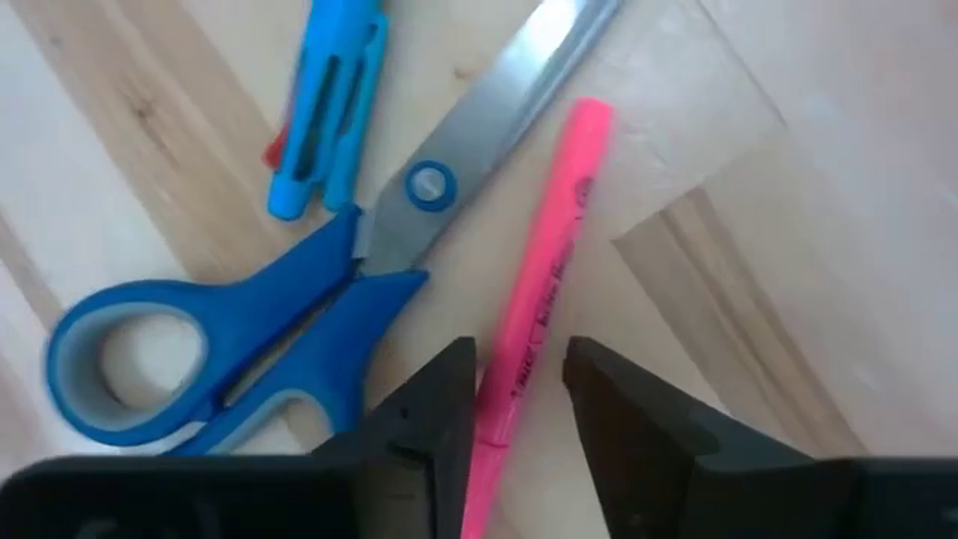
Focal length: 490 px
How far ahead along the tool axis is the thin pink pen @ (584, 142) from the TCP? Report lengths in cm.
1
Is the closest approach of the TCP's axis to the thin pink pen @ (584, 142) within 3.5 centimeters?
No
